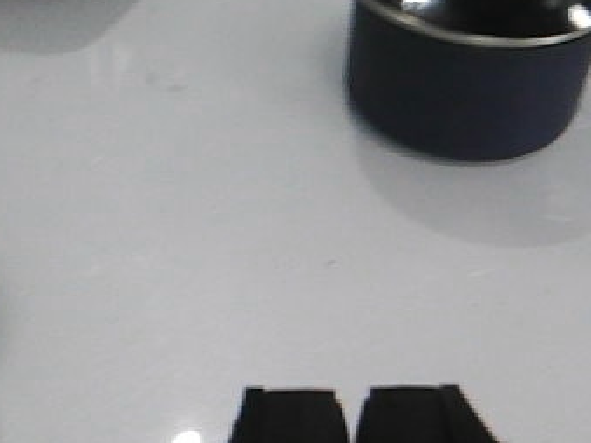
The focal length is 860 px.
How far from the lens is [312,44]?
641mm

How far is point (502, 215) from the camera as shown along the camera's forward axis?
50.2 centimetres

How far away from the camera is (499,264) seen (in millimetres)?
471

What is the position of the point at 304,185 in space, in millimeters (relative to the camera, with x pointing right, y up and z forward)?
(5, 21, 515)

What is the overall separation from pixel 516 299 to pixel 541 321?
18mm

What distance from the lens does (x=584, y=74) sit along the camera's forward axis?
1.736 feet

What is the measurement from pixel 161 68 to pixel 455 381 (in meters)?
0.317

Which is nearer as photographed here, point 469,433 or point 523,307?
point 469,433

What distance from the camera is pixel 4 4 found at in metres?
0.657

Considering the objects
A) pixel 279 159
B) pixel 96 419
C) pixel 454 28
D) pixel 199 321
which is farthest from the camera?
pixel 279 159

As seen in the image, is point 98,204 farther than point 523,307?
Yes

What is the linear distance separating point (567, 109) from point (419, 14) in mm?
124

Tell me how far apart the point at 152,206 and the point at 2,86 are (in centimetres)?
16.1

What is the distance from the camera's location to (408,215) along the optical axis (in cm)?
49.8

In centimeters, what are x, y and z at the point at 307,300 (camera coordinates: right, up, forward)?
(0.6, -4.1, 44.4)

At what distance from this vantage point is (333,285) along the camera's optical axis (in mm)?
453

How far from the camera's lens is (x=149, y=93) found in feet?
1.907

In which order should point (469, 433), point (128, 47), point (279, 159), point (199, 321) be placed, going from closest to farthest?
point (469, 433), point (199, 321), point (279, 159), point (128, 47)

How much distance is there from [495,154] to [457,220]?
62 millimetres

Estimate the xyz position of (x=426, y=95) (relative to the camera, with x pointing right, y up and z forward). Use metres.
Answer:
(0.078, 0.076, 0.510)

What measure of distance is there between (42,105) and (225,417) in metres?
0.274

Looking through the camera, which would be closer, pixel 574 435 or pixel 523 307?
pixel 574 435

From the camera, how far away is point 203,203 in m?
0.499
